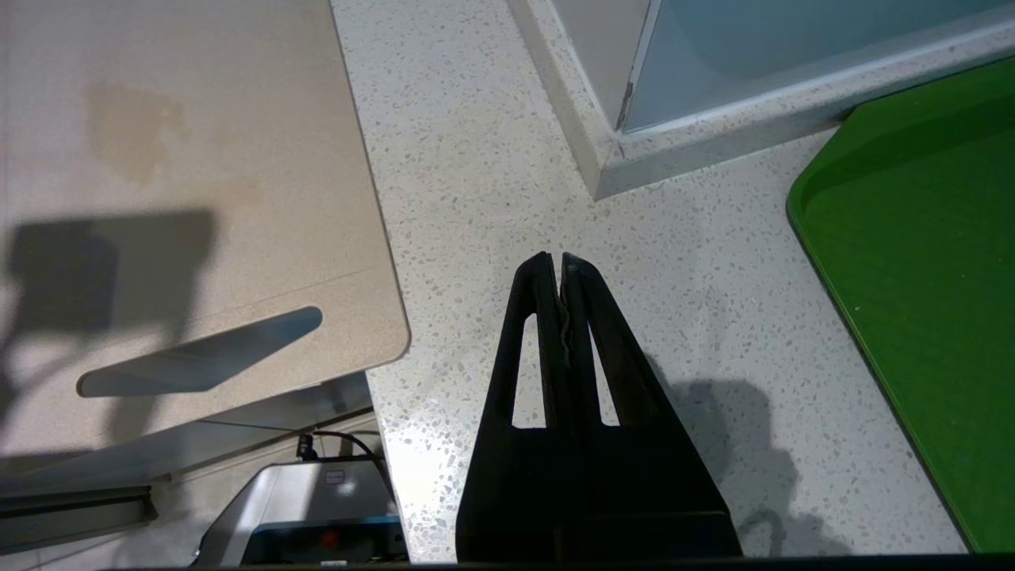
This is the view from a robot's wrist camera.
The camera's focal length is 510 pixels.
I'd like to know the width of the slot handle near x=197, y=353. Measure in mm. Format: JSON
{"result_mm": 32}
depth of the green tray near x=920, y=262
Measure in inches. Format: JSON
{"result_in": 12.7}
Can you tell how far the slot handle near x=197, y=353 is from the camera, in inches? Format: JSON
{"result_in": 12.6}
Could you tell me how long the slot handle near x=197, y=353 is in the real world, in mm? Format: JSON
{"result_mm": 139}
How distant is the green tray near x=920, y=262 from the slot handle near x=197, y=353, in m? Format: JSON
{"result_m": 0.463}
